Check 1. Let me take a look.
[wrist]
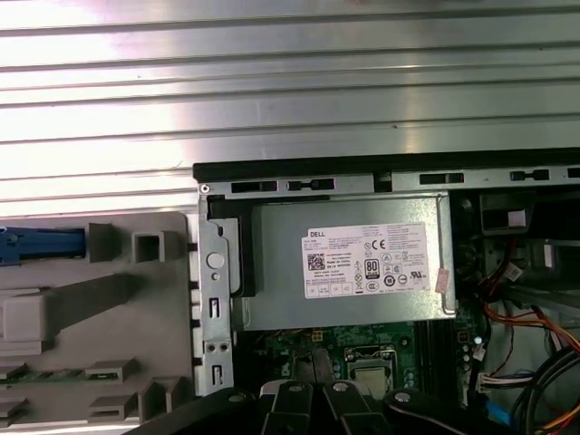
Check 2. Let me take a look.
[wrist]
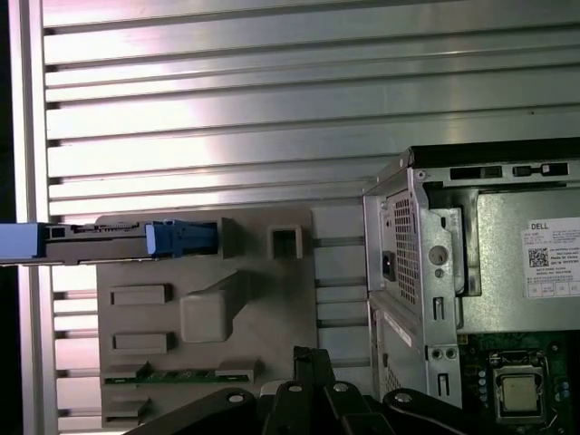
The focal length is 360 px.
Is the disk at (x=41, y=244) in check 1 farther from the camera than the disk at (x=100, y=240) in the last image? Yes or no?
Yes.
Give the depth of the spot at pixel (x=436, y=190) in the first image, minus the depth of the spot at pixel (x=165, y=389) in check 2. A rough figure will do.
-13 cm.
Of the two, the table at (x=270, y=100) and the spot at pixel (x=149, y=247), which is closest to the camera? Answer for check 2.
The spot at pixel (x=149, y=247).
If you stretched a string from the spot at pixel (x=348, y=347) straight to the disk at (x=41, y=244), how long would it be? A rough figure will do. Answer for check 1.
About 28 cm.
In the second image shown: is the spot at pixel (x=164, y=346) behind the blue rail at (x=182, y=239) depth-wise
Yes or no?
Yes.
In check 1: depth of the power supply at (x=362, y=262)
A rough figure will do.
About 22 cm.
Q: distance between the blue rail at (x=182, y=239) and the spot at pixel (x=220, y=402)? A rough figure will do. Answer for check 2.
About 15 cm.
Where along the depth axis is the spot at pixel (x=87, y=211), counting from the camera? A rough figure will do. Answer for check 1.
About 38 cm.
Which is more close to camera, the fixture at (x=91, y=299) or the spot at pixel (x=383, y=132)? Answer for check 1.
The fixture at (x=91, y=299).
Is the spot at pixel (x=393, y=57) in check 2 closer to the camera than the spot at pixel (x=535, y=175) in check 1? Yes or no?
No.
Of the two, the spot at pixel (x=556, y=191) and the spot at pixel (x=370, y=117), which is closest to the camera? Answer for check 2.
The spot at pixel (x=556, y=191).
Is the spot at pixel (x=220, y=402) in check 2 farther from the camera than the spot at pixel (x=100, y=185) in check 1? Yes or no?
No.
